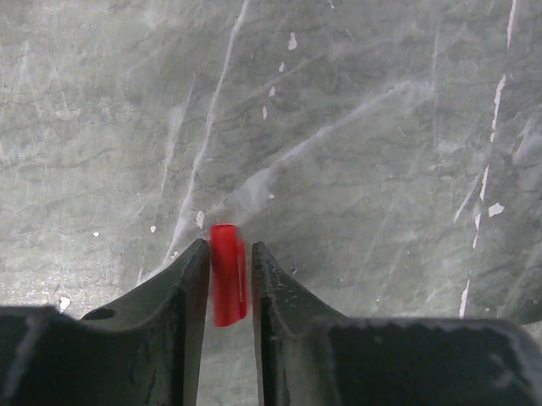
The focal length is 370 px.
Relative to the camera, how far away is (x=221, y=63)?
0.145 metres

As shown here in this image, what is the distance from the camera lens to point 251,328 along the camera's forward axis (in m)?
0.168

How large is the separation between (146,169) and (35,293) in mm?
70

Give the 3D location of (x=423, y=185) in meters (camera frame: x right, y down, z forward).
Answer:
(0.071, -0.008, 0.176)

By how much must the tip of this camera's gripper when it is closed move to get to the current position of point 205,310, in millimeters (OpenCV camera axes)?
(-12, 29, 9)

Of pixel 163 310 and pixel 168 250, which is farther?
pixel 168 250

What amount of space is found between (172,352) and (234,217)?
0.080 m

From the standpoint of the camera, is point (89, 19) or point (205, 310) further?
point (205, 310)

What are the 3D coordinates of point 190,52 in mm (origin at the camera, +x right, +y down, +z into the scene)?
(-32, -59, 142)

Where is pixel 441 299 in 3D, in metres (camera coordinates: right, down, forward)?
(0.086, 0.049, 0.190)

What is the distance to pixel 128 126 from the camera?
0.463ft

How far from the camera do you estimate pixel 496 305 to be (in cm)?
19.8

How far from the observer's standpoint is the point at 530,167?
0.187 metres

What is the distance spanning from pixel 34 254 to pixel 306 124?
4.90 inches

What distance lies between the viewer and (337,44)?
15.5 centimetres

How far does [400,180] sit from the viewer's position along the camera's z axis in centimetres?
17.2

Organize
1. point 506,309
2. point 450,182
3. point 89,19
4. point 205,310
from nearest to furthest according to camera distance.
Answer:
point 89,19 → point 205,310 → point 450,182 → point 506,309

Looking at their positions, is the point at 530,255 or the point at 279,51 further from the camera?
the point at 530,255

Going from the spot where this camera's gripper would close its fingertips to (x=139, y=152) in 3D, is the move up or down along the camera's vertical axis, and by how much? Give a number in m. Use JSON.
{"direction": "up", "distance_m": 0.039}

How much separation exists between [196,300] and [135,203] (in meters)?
0.053

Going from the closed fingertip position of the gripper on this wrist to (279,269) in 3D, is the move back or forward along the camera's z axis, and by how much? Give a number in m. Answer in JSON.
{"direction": "back", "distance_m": 0.038}

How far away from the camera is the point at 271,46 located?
149 mm

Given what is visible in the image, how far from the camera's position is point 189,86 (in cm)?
14.4

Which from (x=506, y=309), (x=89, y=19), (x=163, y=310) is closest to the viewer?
(x=163, y=310)

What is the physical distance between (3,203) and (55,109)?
4.2 cm

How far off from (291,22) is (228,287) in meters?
0.111

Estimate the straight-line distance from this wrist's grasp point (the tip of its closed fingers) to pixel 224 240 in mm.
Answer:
4
